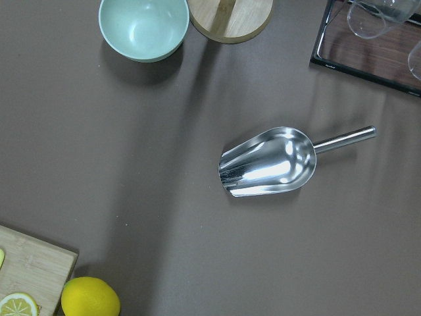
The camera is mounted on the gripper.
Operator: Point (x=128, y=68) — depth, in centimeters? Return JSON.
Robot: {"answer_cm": 50}
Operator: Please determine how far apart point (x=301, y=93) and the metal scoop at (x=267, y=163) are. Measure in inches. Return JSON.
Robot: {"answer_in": 5}
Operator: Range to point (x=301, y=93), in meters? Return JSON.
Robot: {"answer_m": 0.51}
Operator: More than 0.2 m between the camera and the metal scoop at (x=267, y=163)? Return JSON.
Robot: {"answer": true}
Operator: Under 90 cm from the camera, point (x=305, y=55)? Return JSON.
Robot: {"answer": true}
